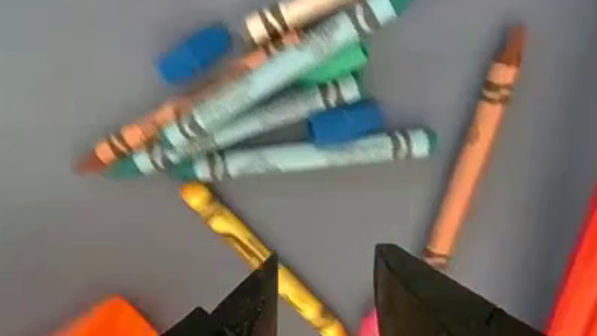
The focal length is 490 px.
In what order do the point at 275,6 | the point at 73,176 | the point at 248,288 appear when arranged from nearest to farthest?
the point at 248,288
the point at 275,6
the point at 73,176

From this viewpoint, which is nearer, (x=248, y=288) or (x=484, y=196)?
(x=248, y=288)

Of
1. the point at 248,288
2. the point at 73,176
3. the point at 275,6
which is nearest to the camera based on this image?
the point at 248,288

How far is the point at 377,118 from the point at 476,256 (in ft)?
0.22

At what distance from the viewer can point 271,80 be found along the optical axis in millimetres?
144

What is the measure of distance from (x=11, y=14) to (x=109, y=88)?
38 millimetres

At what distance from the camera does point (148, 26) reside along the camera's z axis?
0.503 ft

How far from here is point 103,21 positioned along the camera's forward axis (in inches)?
6.01

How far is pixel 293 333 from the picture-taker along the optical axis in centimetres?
19.4

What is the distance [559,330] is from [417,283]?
0.11 m

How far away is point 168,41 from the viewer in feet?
0.51

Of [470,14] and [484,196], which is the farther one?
[484,196]

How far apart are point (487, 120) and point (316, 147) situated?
2.14 inches

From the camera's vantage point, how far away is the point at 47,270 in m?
0.18

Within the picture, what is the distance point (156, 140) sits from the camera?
15.7 centimetres

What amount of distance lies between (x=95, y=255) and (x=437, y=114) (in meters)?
0.13

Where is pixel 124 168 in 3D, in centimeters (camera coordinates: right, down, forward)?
(-5.9, 0.0, 16.2)

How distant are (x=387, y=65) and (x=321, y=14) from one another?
0.091ft

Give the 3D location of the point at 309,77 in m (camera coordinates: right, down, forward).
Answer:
(0.003, -0.028, 0.152)

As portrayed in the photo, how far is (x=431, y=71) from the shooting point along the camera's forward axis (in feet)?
0.53

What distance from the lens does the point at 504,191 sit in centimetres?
17.4

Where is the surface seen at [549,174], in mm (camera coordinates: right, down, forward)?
(86, 2, 173)
